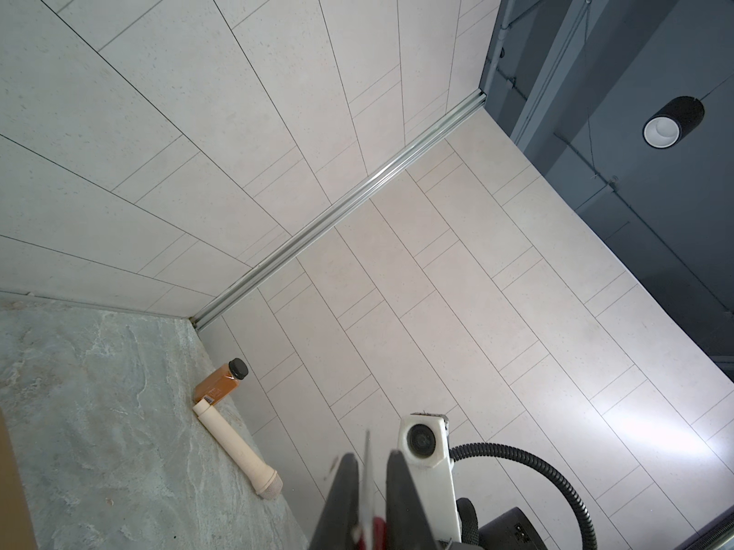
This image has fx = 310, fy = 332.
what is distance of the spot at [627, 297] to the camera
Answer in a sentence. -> The spot at [627, 297] sits 702 mm from the camera.
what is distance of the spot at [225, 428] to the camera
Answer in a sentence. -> The spot at [225, 428] sits 599 mm from the camera.
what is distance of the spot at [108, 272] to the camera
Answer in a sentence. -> The spot at [108, 272] sits 552 mm from the camera.
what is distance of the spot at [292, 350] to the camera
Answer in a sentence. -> The spot at [292, 350] sits 795 mm from the camera.
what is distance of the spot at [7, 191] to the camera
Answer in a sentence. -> The spot at [7, 191] sits 375 mm from the camera.
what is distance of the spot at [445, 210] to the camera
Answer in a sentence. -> The spot at [445, 210] sits 806 mm from the camera.
